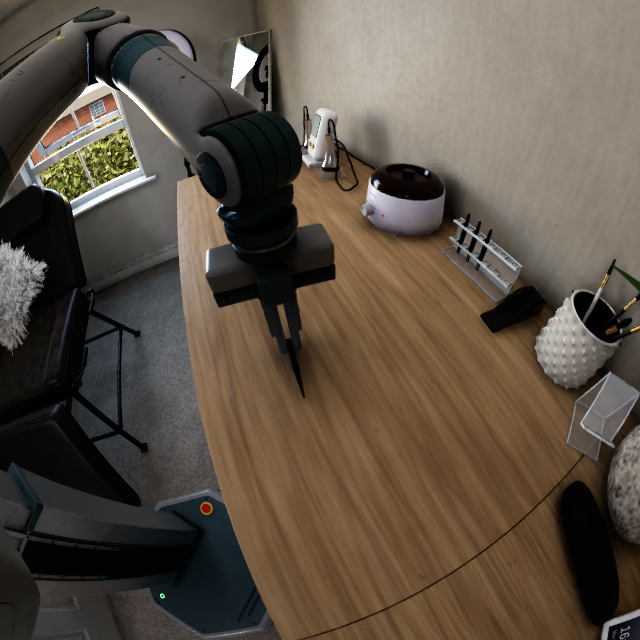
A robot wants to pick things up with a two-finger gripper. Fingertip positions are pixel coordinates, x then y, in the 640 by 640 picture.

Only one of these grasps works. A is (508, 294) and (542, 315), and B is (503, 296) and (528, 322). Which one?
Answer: B

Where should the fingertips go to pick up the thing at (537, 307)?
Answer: [[505, 296], [525, 321]]

